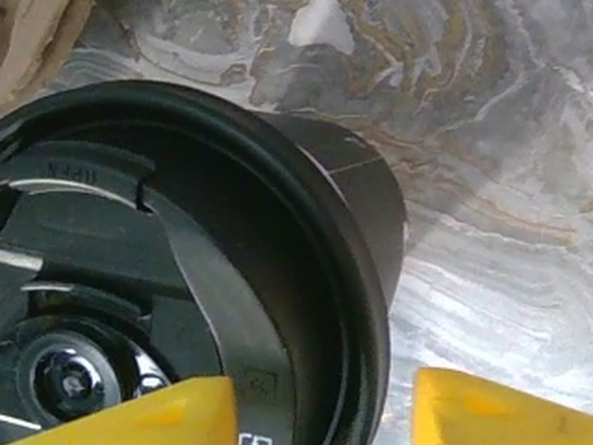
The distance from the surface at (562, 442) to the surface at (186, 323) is 57 mm.
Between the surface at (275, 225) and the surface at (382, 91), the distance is 122 mm.
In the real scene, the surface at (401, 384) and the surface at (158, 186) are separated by 156 mm, point to point.
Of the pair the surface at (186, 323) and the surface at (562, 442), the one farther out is the surface at (186, 323).
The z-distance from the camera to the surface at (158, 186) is 102 mm.
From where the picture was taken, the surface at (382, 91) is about 221 mm away.
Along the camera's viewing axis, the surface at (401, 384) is 237 mm out.
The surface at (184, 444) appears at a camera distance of 75 mm.
